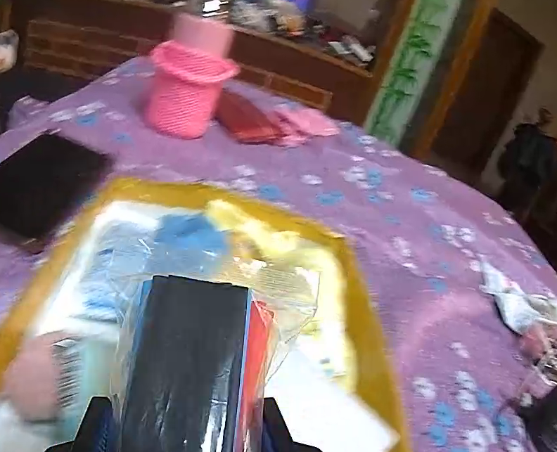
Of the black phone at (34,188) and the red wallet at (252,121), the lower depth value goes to the black phone.
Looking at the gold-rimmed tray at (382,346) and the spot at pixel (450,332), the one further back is the spot at pixel (450,332).
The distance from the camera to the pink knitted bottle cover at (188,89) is 18.2 in.
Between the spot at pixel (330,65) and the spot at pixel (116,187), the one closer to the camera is the spot at pixel (116,187).
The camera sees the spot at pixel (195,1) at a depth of 17.0 in.
